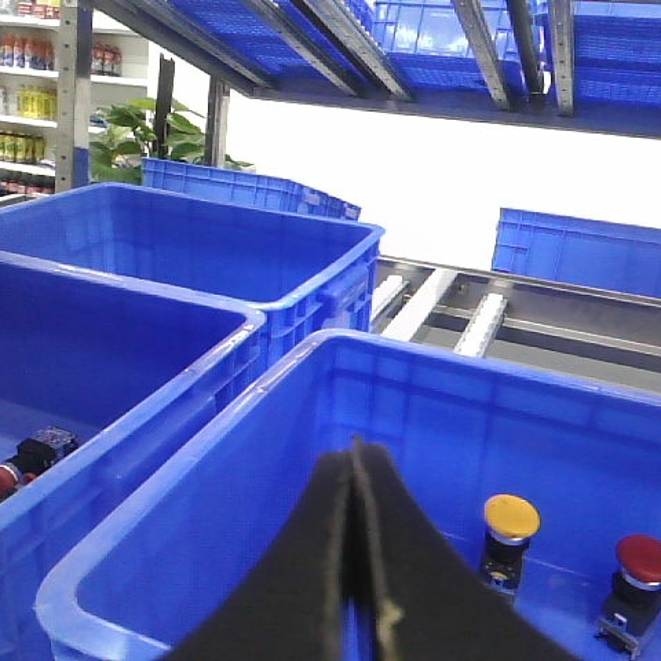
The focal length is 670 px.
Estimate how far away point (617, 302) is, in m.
0.917
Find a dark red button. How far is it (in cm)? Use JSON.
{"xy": [647, 558], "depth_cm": 41.9}
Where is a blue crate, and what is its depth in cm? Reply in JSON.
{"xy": [595, 254], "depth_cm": 105.8}
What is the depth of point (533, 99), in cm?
112.9
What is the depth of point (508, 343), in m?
0.968
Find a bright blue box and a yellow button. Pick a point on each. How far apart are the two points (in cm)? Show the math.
Bright blue box: at (185, 234), depth ≈ 84.5 cm
Yellow button: at (510, 515), depth ≈ 44.7 cm
Offset across the image ≈ 38.9 cm
Depth offset = 84.5 − 44.7 = 39.8 cm
Straight-line distance = √(offset across the image² + depth offset²) = √(38.9² + 39.8²) = 55.7 cm
